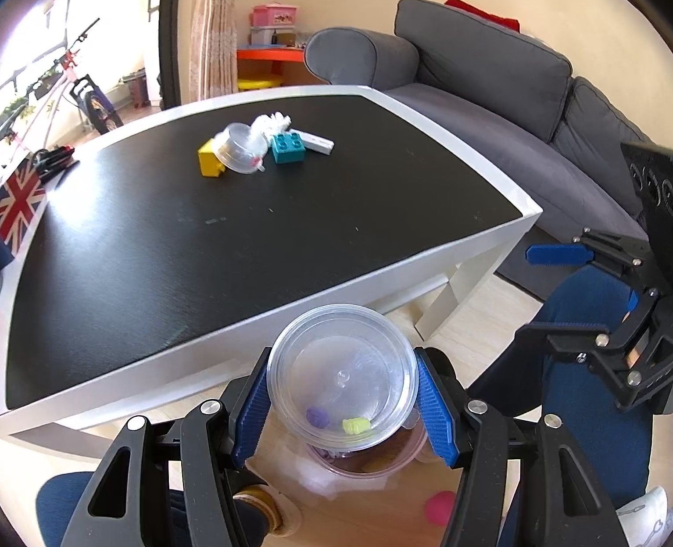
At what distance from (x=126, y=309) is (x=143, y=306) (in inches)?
0.64

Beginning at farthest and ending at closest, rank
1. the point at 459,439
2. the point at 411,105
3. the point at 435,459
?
the point at 411,105, the point at 435,459, the point at 459,439

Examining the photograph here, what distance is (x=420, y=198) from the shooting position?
0.273 m

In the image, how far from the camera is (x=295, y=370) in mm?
101

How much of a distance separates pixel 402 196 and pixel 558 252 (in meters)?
0.165

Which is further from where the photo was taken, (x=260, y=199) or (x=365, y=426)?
(x=260, y=199)

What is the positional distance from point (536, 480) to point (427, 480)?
0.593m

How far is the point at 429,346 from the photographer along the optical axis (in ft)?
2.123

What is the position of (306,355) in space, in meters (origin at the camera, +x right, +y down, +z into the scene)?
(-0.012, 0.033, 0.104)

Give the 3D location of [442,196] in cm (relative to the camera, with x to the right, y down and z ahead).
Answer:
(12.1, -8.9, 28.4)

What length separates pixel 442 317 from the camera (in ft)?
1.907

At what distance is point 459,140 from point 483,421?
1.663 ft

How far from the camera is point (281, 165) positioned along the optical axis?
281mm

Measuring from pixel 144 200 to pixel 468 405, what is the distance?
1.039ft

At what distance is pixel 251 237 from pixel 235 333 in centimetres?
8.1

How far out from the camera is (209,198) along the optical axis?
0.235m

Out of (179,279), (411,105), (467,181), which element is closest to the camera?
(179,279)

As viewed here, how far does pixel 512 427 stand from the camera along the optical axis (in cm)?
6.3

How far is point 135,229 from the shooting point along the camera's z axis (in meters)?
0.201

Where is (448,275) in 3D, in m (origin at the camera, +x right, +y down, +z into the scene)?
(0.232, 0.002, 0.527)

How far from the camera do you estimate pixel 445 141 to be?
1.334 feet

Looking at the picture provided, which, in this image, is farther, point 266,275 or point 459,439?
point 266,275

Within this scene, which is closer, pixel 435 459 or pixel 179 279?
pixel 179 279
